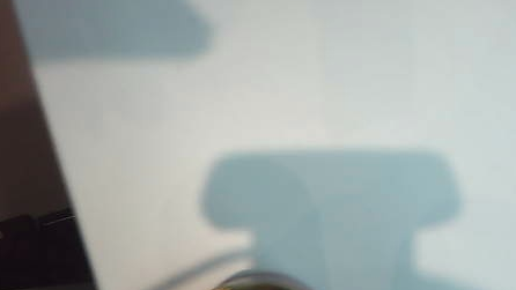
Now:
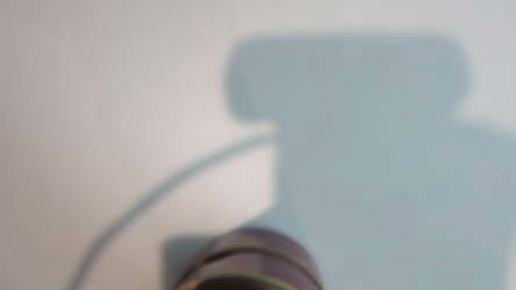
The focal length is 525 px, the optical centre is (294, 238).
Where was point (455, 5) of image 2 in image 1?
out of view
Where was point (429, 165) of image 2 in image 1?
out of view
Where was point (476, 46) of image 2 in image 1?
out of view
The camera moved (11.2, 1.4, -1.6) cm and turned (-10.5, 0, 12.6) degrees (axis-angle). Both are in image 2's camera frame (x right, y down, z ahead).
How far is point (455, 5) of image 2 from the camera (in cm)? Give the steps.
Same point in image 1: out of view, so can't triangulate
Estimated depth ≈ 18.3 cm
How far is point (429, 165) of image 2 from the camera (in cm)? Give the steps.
Same point in image 1: out of view, so can't triangulate
Estimated depth ≈ 19.6 cm
